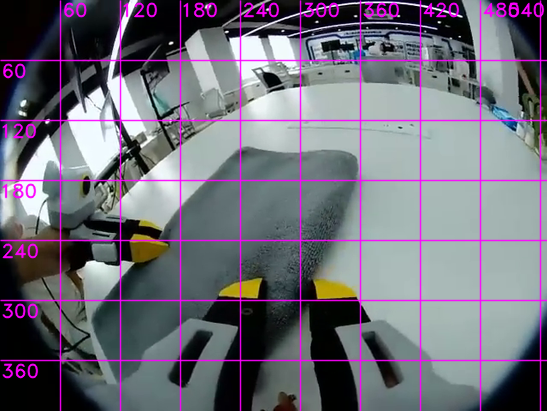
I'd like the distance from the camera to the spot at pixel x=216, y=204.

about 7.7 inches

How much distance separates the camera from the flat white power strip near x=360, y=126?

about 11.5 inches

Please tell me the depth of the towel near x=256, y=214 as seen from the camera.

about 6.6 inches

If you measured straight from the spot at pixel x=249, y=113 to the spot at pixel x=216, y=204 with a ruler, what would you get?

about 20.6 inches

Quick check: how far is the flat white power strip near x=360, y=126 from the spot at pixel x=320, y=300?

about 12.1 inches

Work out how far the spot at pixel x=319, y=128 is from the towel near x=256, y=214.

about 9.2 inches

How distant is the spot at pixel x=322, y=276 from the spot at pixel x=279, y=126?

about 13.8 inches

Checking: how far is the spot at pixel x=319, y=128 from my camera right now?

about 12.6 inches

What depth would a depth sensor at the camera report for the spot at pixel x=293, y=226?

about 5.7 inches

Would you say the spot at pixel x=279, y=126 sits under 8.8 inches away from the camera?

no

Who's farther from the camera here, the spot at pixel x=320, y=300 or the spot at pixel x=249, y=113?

the spot at pixel x=249, y=113

